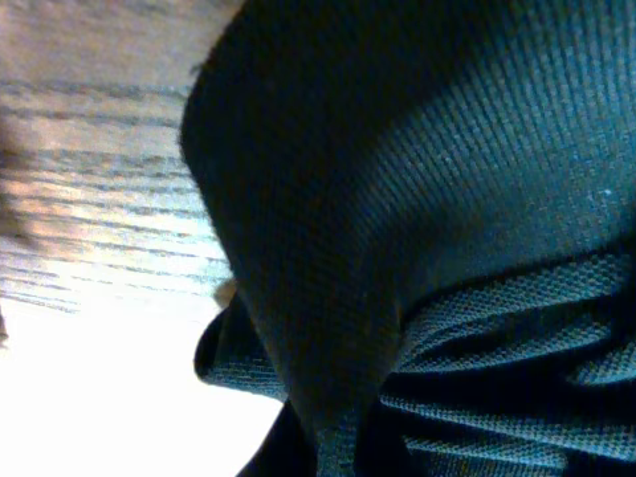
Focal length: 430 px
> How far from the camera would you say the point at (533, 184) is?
Approximately 6.0 cm.
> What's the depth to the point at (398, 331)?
Approximately 7.6 cm.
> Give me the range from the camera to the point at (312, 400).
Approximately 7.1 cm.
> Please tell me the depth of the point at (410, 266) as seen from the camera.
Approximately 7.1 cm.
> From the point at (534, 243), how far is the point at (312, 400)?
Approximately 4.4 cm.
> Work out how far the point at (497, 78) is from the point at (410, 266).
Approximately 3.2 cm.
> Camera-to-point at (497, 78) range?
Approximately 5.0 cm.
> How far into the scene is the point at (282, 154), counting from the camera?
Approximately 5.8 cm.
